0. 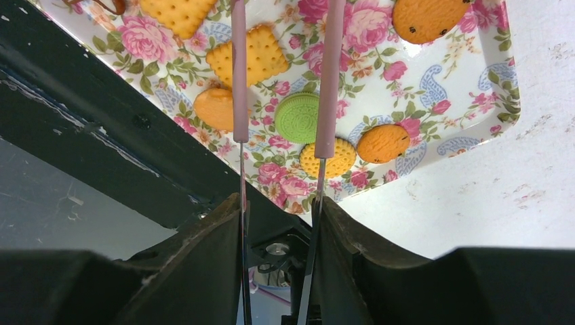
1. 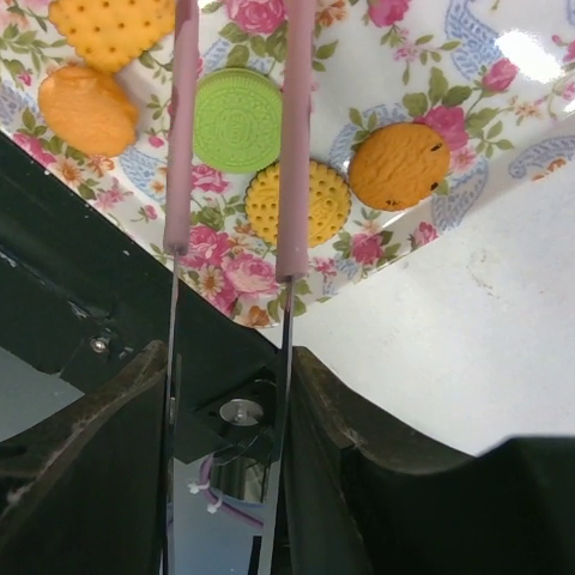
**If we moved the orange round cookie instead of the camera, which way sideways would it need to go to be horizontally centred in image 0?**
Left

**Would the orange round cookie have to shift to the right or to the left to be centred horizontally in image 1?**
Left

